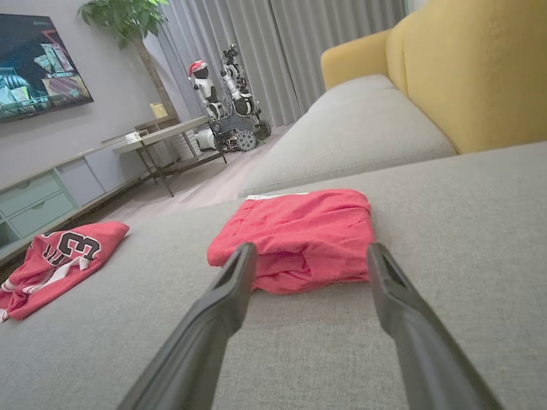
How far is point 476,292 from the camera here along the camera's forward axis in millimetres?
185

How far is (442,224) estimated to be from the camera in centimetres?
26.1

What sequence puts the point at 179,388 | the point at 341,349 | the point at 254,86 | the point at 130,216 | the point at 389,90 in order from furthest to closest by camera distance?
the point at 254,86 → the point at 130,216 → the point at 389,90 → the point at 341,349 → the point at 179,388

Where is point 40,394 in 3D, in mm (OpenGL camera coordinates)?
(-226, -183, -274)

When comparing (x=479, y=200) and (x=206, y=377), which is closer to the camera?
(x=206, y=377)

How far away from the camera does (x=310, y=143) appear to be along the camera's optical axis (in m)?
0.813

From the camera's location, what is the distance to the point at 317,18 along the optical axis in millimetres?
3309

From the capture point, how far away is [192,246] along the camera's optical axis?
1.362 feet

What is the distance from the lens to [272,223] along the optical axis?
29.6 cm

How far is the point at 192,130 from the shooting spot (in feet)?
12.166

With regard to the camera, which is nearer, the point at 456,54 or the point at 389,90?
the point at 456,54

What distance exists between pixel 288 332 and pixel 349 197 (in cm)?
14.6

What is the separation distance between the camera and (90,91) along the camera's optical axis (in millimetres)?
2906

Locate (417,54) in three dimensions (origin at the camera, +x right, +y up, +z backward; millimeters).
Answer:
(520, 543, -993)

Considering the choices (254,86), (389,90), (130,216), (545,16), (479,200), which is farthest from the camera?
(254,86)

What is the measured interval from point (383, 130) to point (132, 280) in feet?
2.132

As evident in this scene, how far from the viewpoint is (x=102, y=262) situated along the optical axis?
0.476 m

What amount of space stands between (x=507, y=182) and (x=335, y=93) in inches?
74.66

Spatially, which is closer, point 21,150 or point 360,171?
point 360,171

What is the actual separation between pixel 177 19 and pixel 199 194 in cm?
283.1

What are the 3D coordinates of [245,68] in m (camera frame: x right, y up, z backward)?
(-0.345, 1.740, -3.784)

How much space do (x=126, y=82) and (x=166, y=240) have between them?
3.465m

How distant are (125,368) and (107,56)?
12.125 ft
